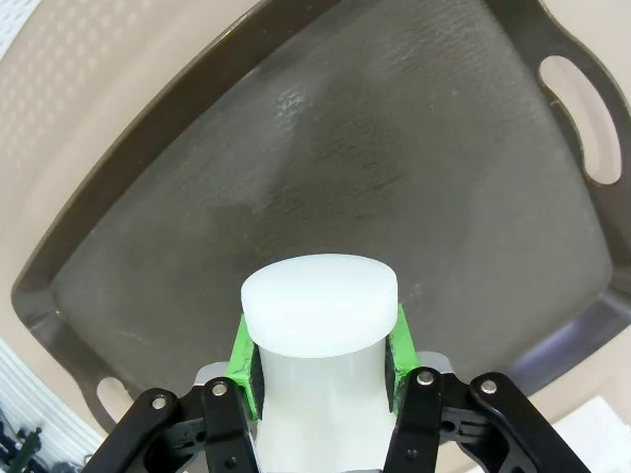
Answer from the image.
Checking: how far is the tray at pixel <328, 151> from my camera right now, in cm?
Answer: 20.0 centimeters
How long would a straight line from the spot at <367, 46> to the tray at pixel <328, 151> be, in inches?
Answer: 2.3 inches
